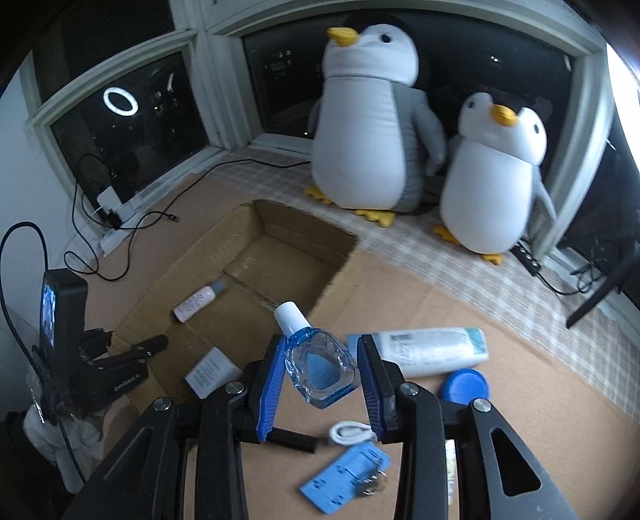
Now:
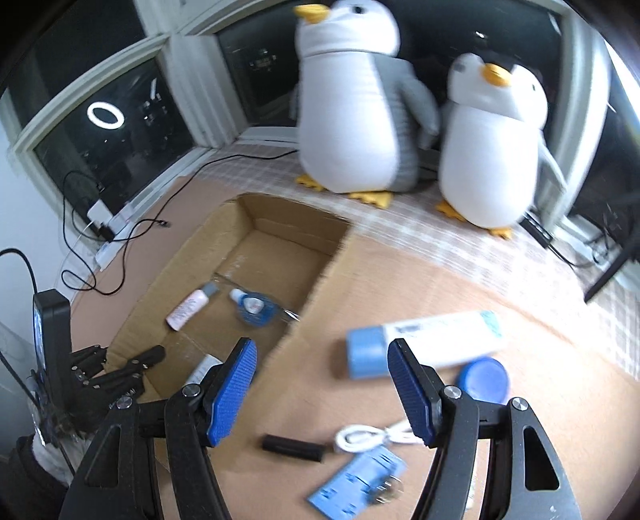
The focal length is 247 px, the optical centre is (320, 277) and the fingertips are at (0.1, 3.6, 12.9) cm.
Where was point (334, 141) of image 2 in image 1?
[347, 160]
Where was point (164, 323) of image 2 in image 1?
[170, 314]
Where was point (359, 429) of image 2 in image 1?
[351, 424]
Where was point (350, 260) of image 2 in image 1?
[352, 272]
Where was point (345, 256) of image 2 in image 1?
[349, 268]
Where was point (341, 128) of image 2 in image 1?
[355, 148]
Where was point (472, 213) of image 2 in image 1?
[466, 239]
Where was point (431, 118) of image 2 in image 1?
[439, 148]
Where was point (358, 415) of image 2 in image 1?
[352, 412]
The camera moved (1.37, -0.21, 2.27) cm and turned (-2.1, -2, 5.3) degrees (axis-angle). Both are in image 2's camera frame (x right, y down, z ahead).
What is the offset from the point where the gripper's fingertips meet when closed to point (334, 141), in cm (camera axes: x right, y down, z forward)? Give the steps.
In image 1: (347, 160)
Lens distortion: large, but it has little effect on this depth
With the camera's turn undone = (347, 160) rotated by (2.1, 2, -5.3) degrees = (345, 146)
Disparity in x = 345 - 334 = 11 px
Pixels from centre = 345 - 320 = 25 px
Depth = (focal length × move right - pixels from centre × move ahead) / disparity = (247 × 1.37 - 25 × 2.27) / 11 = (338.39 - 56.75) / 11 = 281.64 / 11 = 25.6 cm
Right of the camera ≈ 1.6 cm
Down from the camera ≈ -15.8 cm
Offset = (right, down, depth) - fingertips = (1.6, -15.8, 25.6) - (0.1, 3.6, 12.9) = (1.5, -19.4, 12.7) cm
Between the fingers? no
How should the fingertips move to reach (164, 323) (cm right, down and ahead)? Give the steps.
In image 1: (170, 314)
Lens distortion: too large to triangulate
Depth ≈ 24.5 cm
Right of the camera ≈ -18.4 cm
Down from the camera ≈ 5.5 cm
Offset = (right, down, depth) - fingertips = (-18.4, 5.5, 24.5) - (0.1, 3.6, 12.9) = (-18.5, 1.9, 11.6) cm
Between the fingers? no
